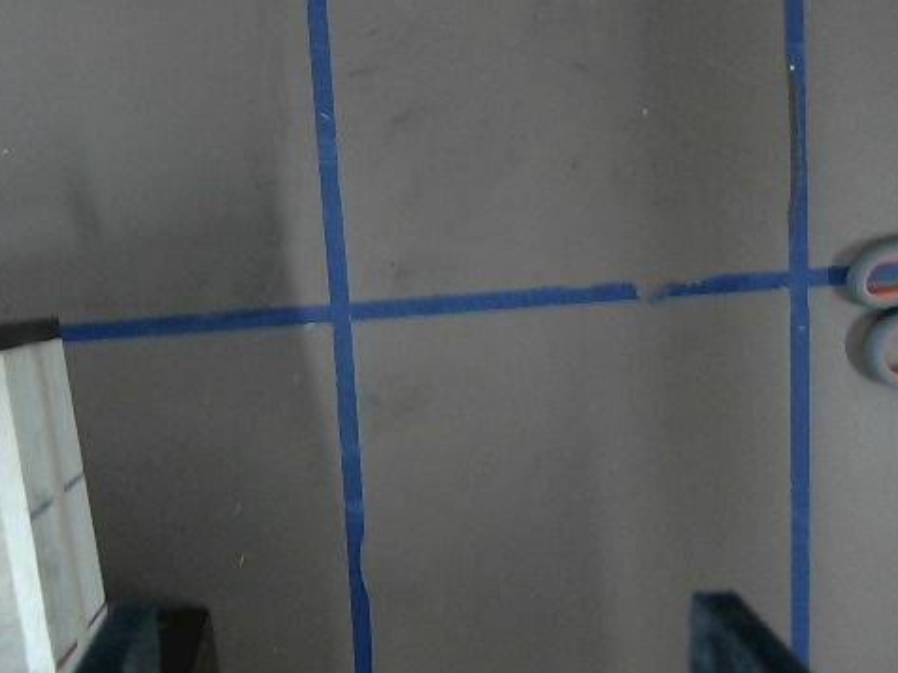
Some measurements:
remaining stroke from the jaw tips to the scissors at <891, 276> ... 11.9 inches.
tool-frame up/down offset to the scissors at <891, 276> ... 1.5 inches up.
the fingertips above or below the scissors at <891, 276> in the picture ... Below.
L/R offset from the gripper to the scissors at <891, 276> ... 10.4 inches right.
